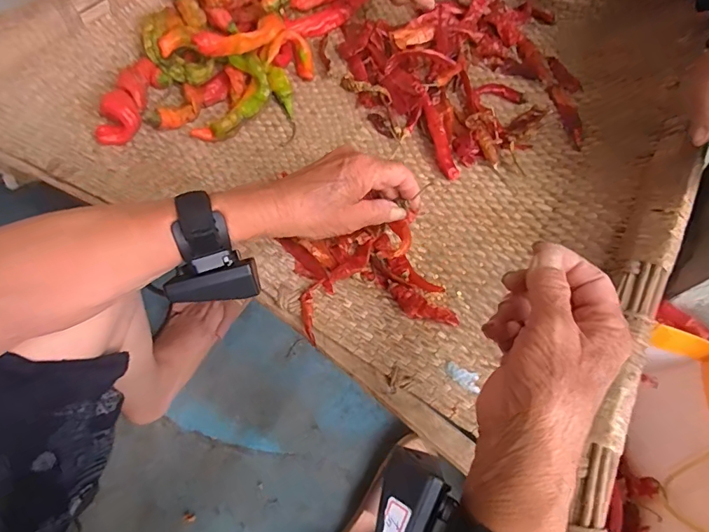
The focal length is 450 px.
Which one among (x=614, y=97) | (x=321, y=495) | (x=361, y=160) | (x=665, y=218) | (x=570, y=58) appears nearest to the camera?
(x=361, y=160)

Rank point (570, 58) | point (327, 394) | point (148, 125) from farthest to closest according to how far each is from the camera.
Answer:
point (327, 394) → point (570, 58) → point (148, 125)

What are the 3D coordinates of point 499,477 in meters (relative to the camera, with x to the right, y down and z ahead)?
(0.071, 0.104, 0.223)

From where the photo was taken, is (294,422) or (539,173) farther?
(294,422)

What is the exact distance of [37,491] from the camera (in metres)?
0.351

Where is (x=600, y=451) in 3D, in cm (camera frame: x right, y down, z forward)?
(17.7, 13.3, 32.7)

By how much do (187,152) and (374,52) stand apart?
24.9cm

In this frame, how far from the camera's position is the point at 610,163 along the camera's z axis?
1.534ft

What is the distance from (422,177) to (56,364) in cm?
36.5

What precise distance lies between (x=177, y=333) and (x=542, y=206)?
21.94 inches

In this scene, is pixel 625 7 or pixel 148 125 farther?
pixel 625 7

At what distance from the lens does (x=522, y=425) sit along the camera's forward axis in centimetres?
22.1

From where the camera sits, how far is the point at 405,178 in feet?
1.217

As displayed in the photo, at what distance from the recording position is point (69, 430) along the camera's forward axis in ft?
1.232

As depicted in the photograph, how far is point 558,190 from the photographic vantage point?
0.478m

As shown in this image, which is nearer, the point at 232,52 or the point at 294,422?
the point at 232,52

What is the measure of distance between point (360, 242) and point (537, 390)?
237mm

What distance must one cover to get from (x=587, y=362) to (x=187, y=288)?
10.98 inches

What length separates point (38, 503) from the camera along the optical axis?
0.352m

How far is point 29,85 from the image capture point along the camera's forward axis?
1.405ft

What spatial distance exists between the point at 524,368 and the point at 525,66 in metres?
0.463

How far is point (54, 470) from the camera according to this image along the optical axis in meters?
0.361

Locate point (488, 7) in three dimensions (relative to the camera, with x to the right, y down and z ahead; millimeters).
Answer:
(170, -329, 577)
